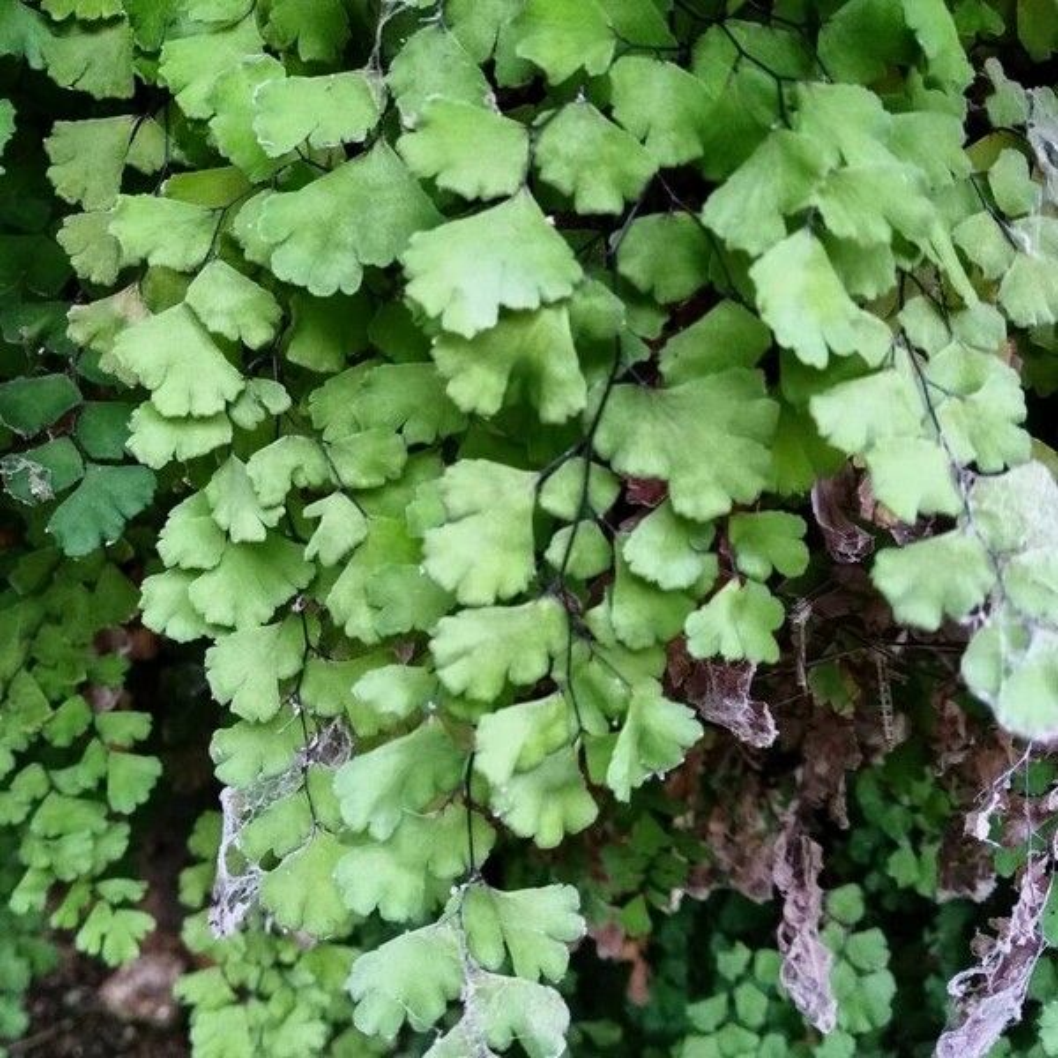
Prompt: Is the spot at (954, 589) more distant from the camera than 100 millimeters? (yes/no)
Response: yes

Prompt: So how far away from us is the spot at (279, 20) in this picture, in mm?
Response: 200 millimeters.

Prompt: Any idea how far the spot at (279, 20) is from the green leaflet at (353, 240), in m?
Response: That's roughly 0.030 meters.

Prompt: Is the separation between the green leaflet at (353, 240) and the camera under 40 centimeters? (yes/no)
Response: yes

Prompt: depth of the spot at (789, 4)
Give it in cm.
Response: 19.4 centimeters or so.

